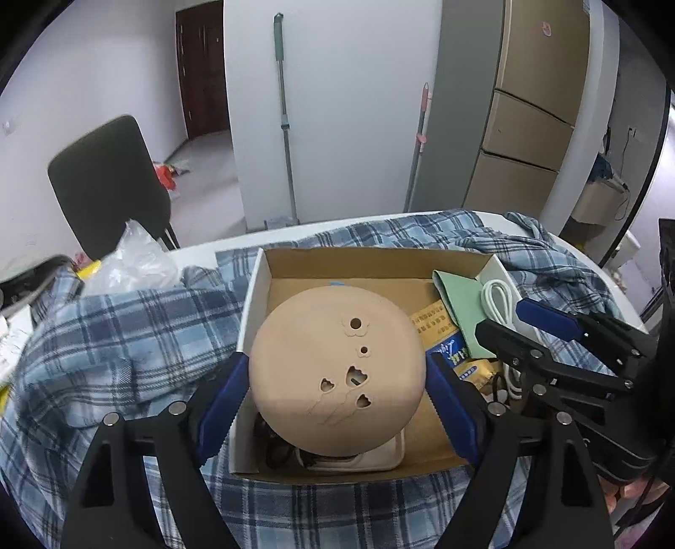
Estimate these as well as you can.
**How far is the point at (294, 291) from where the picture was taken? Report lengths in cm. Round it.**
~24 cm.

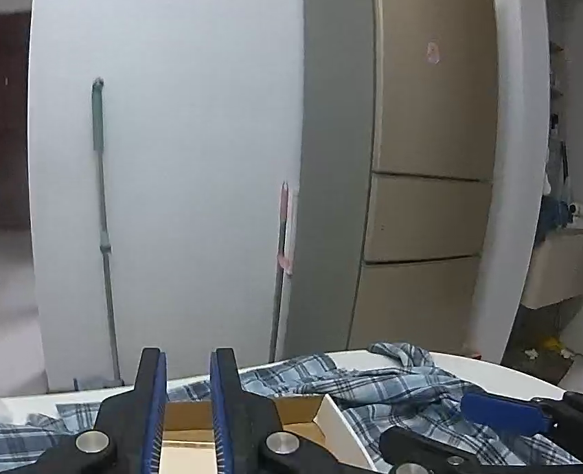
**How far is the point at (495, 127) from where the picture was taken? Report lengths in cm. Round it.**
~126 cm.

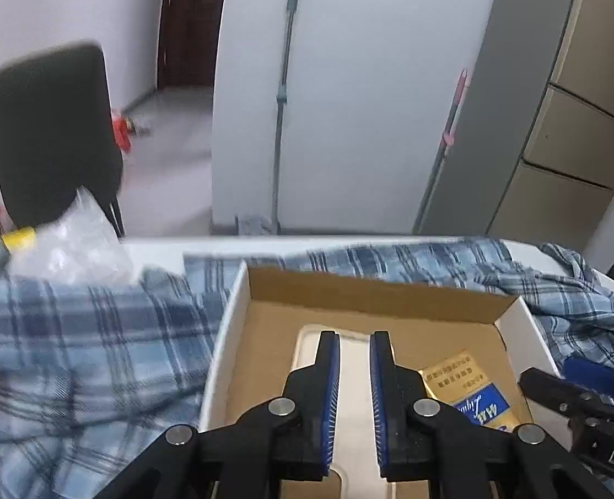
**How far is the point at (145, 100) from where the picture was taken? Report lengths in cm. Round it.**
~306 cm.

